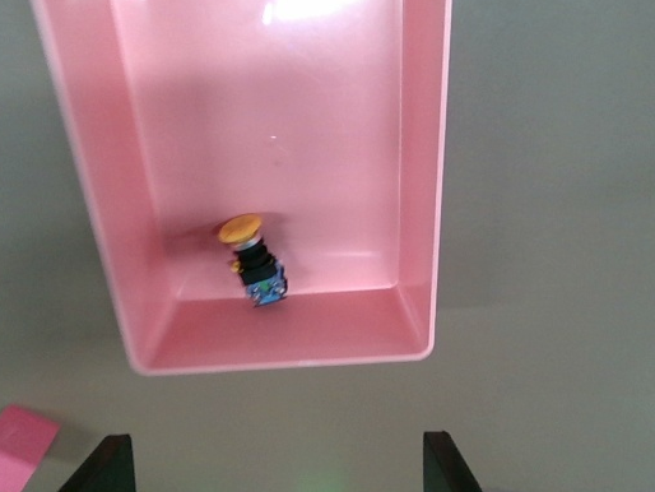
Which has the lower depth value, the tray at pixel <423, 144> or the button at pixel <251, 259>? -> That's the tray.
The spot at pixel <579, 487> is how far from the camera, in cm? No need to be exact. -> It's about 61 centimetres away.
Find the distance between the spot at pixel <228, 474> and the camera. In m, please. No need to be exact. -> It's 0.58 metres away.
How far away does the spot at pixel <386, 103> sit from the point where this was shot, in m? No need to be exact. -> Around 0.41 metres.
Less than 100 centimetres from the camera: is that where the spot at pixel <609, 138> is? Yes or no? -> Yes.
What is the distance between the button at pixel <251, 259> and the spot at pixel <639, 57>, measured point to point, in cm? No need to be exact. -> I get 36 centimetres.
